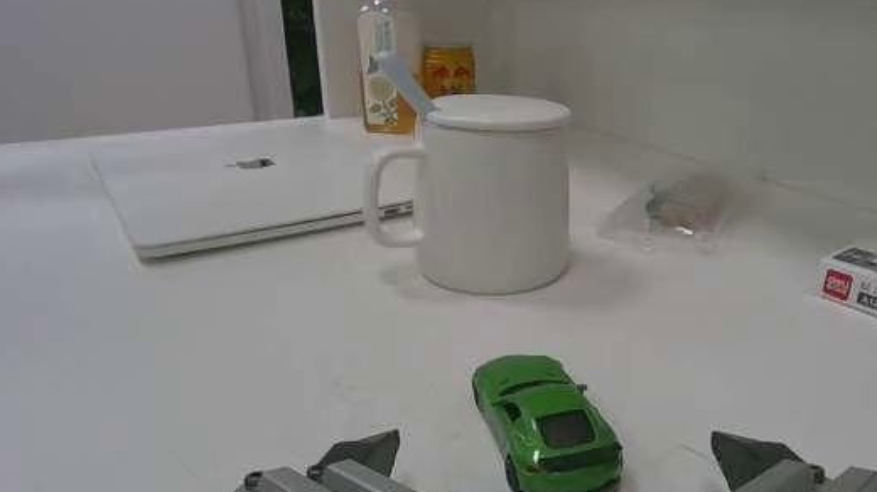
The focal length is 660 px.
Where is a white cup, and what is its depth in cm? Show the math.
Pixel: (491, 194)
Edges: (415, 194), (569, 194)
Apparent size = 569 − 415 = 154 px
True size ≈ 8.5 cm
Depth = focal length × true size ÷ apparent size = 660 × 8.5 ÷ 154 = 36.4 cm
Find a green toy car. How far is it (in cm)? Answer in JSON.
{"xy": [548, 423], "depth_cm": 22.7}
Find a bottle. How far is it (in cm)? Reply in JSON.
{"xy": [385, 34], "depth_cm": 69.6}
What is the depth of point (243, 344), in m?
0.318
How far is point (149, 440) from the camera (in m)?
0.253
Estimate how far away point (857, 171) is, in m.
0.528
